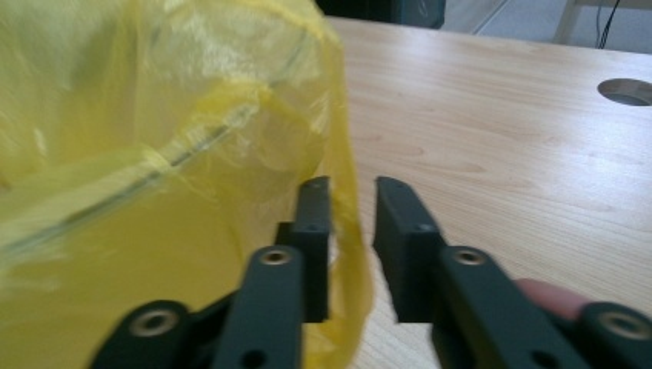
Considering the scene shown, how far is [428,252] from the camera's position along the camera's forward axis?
2.90 inches

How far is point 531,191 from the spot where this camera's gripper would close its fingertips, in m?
0.19

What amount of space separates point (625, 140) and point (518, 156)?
85 millimetres

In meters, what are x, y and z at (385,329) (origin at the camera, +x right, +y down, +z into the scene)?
(0.034, 0.082, 0.188)

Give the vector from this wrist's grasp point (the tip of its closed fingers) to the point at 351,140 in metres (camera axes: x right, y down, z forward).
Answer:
(0.016, -0.047, 0.200)

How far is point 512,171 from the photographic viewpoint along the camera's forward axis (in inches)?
10.19

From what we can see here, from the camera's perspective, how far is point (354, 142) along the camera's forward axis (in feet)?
1.01

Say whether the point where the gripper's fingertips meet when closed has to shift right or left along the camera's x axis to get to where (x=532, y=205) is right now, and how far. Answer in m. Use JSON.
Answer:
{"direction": "right", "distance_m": 0.138}

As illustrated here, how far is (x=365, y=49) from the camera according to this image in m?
0.45

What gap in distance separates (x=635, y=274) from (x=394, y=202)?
19.7cm

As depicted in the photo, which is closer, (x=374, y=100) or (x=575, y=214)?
(x=575, y=214)

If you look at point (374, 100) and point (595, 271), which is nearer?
point (595, 271)

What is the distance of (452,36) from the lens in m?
0.44

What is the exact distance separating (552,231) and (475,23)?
2134 millimetres

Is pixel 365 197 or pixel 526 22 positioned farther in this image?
pixel 526 22

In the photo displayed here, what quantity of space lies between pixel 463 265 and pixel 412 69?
0.36 metres

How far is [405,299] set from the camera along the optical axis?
7.4 centimetres

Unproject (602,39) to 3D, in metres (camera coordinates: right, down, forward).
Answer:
(1.017, -0.533, 1.220)

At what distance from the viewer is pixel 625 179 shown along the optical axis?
9.45 inches

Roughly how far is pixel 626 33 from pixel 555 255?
1586 millimetres

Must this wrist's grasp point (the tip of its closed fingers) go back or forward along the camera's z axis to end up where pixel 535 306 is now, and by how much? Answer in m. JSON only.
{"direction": "back", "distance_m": 0.058}

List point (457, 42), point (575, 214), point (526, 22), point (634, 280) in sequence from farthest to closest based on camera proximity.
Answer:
point (526, 22), point (457, 42), point (575, 214), point (634, 280)

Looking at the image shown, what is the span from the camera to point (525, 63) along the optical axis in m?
0.37

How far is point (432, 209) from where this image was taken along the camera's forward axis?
24.4 centimetres

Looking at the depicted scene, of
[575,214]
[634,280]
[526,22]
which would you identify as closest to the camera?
[634,280]

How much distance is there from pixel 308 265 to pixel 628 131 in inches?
12.91

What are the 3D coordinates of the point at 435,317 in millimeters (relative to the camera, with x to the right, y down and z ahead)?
(24, 29, 71)
